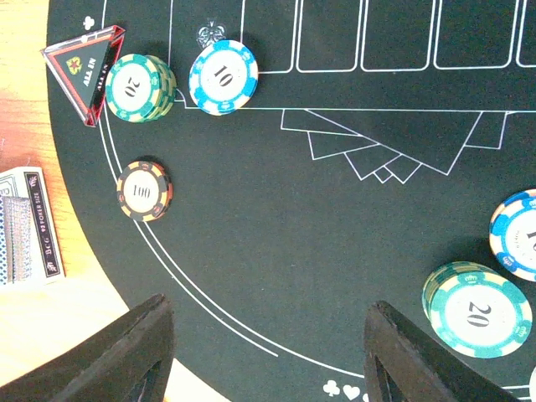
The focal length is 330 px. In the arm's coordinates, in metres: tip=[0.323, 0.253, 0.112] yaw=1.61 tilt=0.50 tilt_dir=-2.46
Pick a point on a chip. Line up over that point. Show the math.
Chip: pixel (224, 73)
Going straight down, the gripper lands at: (326, 252)
Offset right in the picture ≈ -0.056 m
Offset up in the picture ≈ 0.101 m
Picture right, in the arm's axes = (cos(yaw), sin(yaw)) = (cos(1.61), sin(1.61)) = (-0.039, 0.999)
Picture up, in the arm's axes = (-sin(yaw), cos(yaw)) = (-0.999, -0.039)
Move = offset right * picture right + offset up * picture up = -0.056 * (-0.039, 0.999) + 0.101 * (-0.999, -0.039) = (-0.099, -0.060) m
New position = tip + move = (0.323, 0.253) + (-0.099, -0.060) = (0.224, 0.193) m
Length of the move = sqrt((-0.099)^2 + (-0.060)^2) = 0.116 m
Lined up before moving (within 0.02 m)? 0.116 >= 0.02, so no
